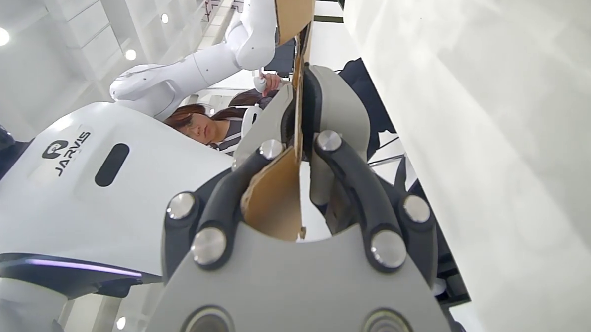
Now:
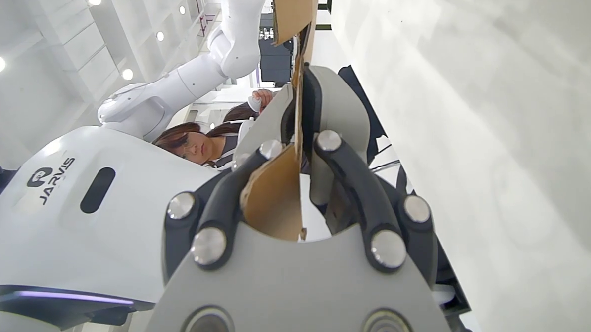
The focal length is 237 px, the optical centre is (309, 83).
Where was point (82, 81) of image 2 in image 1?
[86, 59]
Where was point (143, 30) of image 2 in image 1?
[148, 11]
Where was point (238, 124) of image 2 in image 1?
[243, 110]
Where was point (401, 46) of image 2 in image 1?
[414, 43]
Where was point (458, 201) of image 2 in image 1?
[460, 193]
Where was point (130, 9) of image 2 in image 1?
out of view
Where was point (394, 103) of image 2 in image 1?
[403, 97]
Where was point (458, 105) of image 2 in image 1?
[468, 103]
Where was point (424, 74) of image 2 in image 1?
[435, 71]
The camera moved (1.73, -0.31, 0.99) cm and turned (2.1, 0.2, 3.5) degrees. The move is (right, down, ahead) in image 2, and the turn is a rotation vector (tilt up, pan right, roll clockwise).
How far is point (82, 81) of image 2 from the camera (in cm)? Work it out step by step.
In image 1: (86, 59)
Lens distortion: too large to triangulate
Depth ≈ 396.7 cm
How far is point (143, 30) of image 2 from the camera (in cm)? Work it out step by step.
In image 1: (148, 11)
Lens distortion: small
With the camera's turn undone = (148, 11) rotated by (-2.1, -0.2, -3.5) degrees = (145, 30)
Shift in x = 145 − 143 = 2 px, too small to triangulate
Depth ≈ 518.0 cm
